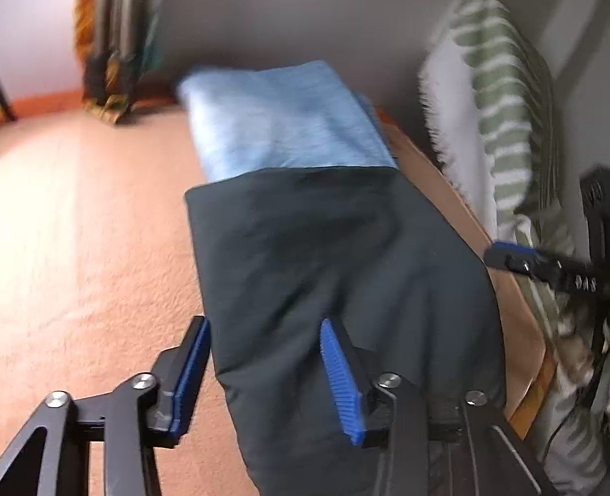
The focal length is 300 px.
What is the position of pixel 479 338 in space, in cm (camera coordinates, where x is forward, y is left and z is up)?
(19.9, -13.8, -6.9)

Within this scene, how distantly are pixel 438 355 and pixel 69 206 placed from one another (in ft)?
1.00

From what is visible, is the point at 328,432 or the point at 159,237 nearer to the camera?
the point at 328,432

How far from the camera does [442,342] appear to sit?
19.4cm

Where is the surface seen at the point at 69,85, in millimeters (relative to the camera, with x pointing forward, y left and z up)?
(254, 294, 212)

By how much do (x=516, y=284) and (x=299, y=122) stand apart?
390 millimetres

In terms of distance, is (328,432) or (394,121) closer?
(328,432)

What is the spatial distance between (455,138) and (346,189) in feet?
1.17

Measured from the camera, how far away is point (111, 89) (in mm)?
248

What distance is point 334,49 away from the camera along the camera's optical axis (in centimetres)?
41.0

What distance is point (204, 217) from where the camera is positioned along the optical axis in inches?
7.37

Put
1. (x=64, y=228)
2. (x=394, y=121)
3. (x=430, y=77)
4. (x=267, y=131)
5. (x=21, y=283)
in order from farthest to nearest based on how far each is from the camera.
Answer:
(x=394, y=121), (x=430, y=77), (x=267, y=131), (x=64, y=228), (x=21, y=283)

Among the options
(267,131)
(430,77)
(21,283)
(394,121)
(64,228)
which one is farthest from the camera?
(394,121)

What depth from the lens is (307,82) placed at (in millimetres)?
355

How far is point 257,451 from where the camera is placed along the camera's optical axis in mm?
137

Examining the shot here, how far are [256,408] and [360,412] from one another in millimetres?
99

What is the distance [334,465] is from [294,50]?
0.49 metres

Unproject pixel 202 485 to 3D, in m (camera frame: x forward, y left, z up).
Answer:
(0.126, 0.053, -0.138)

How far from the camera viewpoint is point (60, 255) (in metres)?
0.16

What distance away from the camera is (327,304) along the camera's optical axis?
0.19 m

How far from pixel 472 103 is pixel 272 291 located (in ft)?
1.64

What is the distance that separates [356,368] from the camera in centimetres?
8.7

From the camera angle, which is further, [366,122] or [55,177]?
[366,122]
